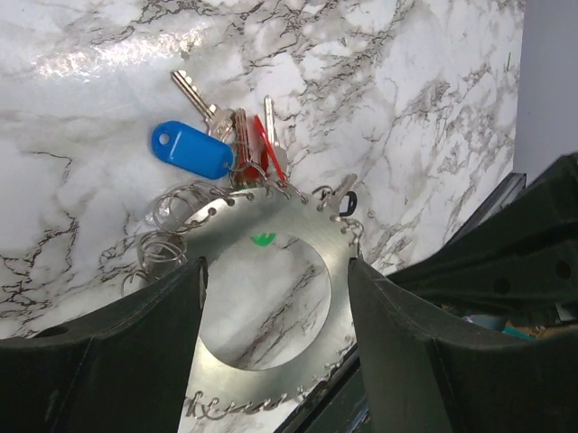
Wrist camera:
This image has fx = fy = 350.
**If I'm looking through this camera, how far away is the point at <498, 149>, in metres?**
0.595 m.

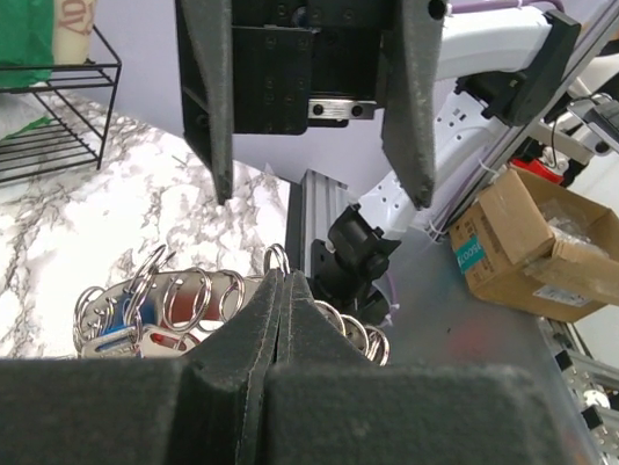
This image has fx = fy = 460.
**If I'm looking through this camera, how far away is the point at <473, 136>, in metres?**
0.513 m.

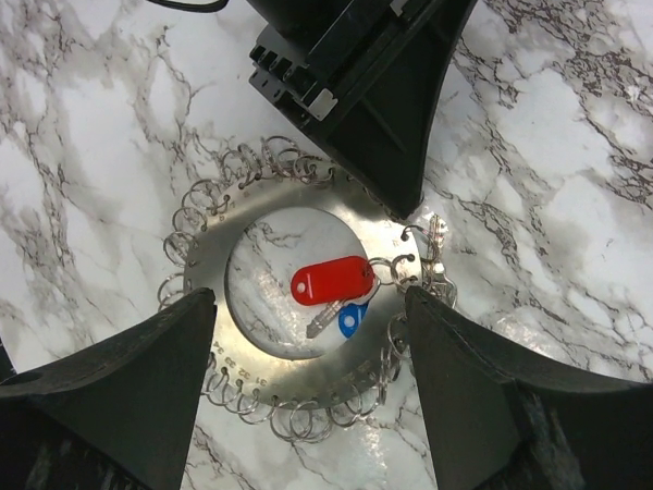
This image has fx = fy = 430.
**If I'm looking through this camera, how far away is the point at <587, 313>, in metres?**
0.209 m.

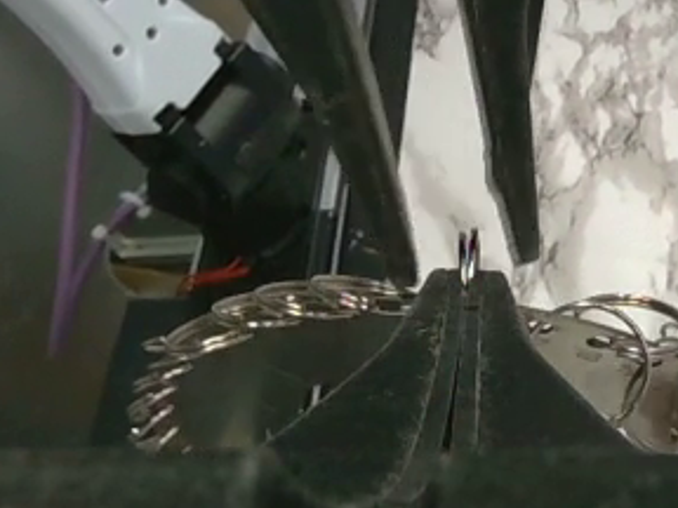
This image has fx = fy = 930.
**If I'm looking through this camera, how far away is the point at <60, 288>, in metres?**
0.635 m.

